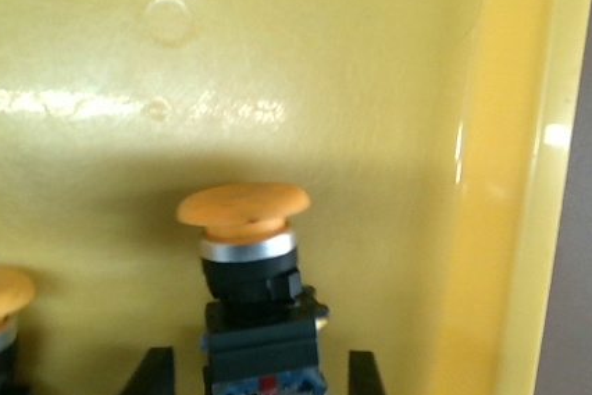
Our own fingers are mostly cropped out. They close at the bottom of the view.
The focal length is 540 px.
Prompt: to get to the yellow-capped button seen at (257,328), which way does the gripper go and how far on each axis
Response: left 0.1 centimeters, up 1.9 centimeters, back 0.6 centimeters

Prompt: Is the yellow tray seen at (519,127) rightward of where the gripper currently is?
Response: yes

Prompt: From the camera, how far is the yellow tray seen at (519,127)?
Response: 18.5 centimeters

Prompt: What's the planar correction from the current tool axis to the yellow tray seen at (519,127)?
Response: right 8.7 centimeters, up 7.6 centimeters

